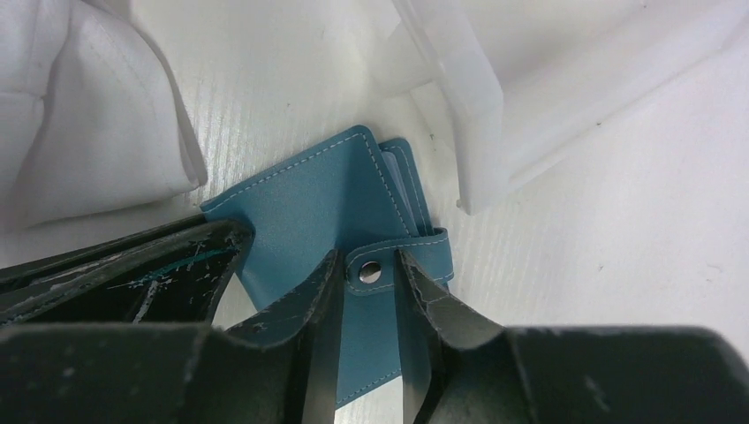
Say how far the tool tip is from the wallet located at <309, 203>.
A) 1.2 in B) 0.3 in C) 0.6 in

A

